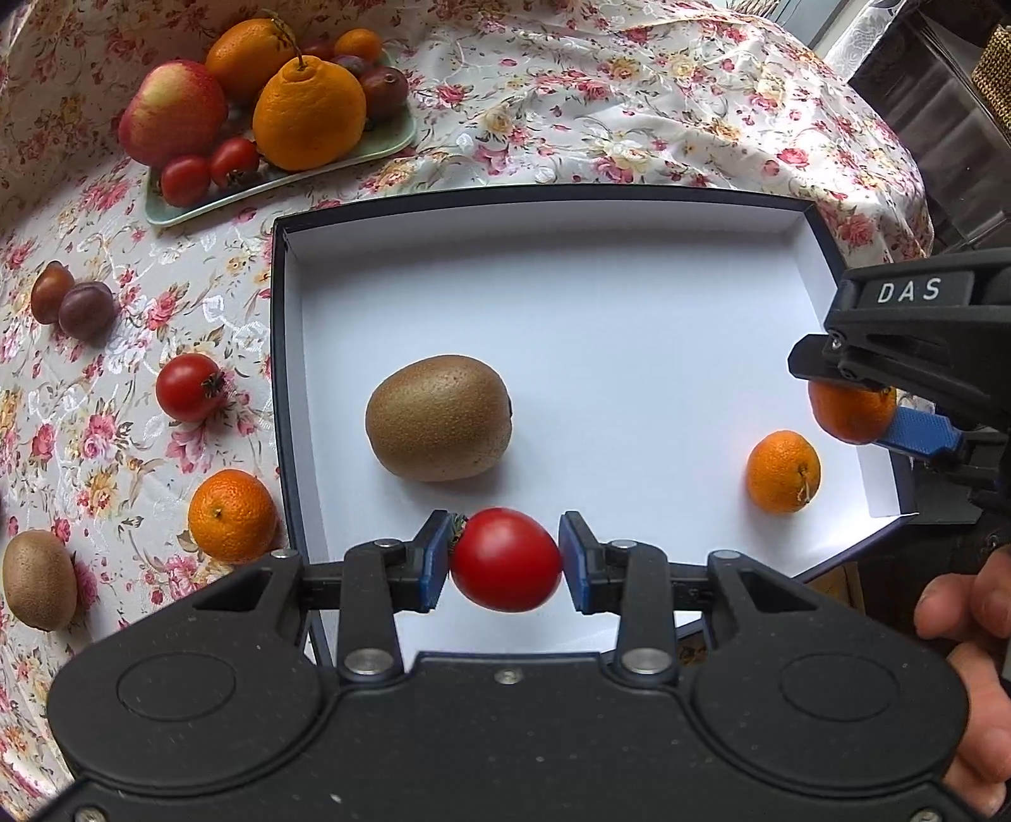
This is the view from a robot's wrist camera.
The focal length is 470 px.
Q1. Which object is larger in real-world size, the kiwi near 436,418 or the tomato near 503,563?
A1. the kiwi

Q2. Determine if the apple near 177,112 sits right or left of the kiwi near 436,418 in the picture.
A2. left

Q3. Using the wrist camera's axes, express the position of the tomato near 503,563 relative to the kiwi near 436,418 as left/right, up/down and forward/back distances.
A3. 2.5 cm to the right / 4.0 cm down / 4.3 cm back

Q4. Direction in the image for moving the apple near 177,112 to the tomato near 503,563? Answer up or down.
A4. down

